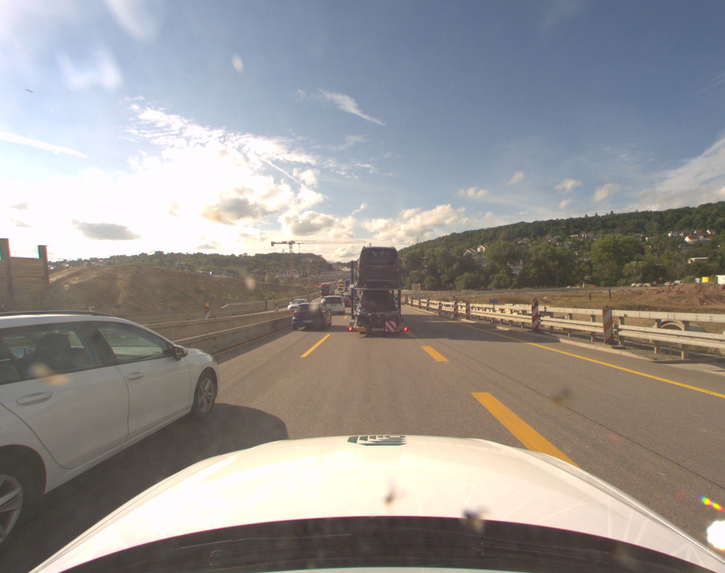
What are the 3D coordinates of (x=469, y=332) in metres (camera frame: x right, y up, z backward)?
(4.90, -2.08, -16.09)

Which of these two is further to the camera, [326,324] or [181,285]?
[181,285]

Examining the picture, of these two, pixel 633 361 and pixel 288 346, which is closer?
pixel 633 361

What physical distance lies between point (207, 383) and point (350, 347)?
692cm

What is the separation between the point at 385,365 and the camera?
27.2 ft

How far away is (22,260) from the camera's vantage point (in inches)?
1066

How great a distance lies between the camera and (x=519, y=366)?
785 cm

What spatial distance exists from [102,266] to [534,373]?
137 feet

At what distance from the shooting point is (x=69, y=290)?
2618 cm

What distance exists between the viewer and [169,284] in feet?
128

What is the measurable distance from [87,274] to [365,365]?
3426 centimetres

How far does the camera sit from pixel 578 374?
6928 millimetres

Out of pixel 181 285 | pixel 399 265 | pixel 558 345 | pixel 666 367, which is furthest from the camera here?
pixel 181 285

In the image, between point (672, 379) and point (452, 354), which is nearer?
point (672, 379)

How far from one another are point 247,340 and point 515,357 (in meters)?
9.41

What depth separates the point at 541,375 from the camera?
6884 mm

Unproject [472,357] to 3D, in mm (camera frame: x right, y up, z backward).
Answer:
(2867, -1821, -9056)

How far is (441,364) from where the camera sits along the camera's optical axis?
27.3 feet

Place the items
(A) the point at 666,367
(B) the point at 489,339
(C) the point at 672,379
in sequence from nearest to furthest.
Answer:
(C) the point at 672,379 < (A) the point at 666,367 < (B) the point at 489,339

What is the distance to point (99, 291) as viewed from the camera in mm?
28955

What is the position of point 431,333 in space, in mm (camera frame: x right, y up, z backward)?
(3104, -2071, -15687)

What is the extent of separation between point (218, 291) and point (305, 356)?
44.3m

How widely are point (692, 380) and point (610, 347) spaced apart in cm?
387
